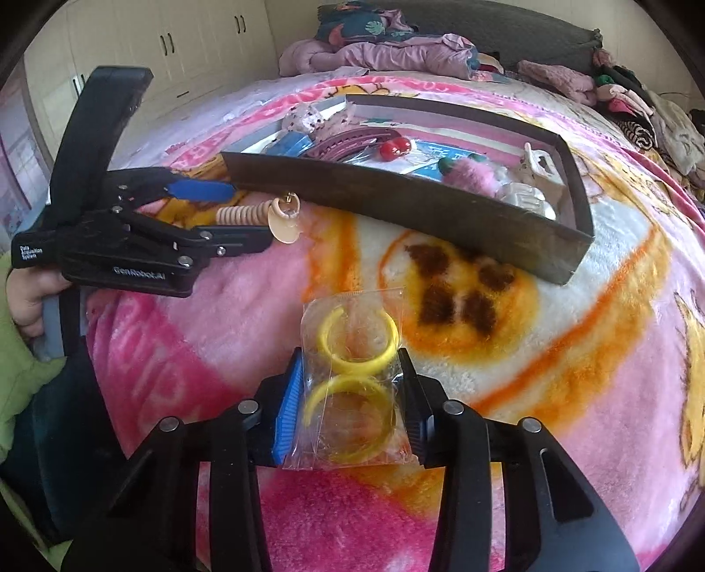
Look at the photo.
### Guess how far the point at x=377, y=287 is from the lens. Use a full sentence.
The estimated depth of the point at x=377, y=287 from the camera is 143mm.

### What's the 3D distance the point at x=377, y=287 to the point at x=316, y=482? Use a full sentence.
Going straight from the point at x=377, y=287 to the point at x=316, y=482 covers 101mm.

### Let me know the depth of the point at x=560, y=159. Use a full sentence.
The camera depth at the point at x=560, y=159 is 193mm.

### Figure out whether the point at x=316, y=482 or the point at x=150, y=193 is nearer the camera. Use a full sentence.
Of the point at x=150, y=193 and the point at x=316, y=482, the lower depth value goes to the point at x=316, y=482.

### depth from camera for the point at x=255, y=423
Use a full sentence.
The distance between the lens and the point at x=255, y=423 is 68mm.

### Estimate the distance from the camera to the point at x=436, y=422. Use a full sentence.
The distance between the lens and the point at x=436, y=422 is 70mm.

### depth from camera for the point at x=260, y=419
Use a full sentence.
The z-distance from the camera to the point at x=260, y=419 is 70mm.

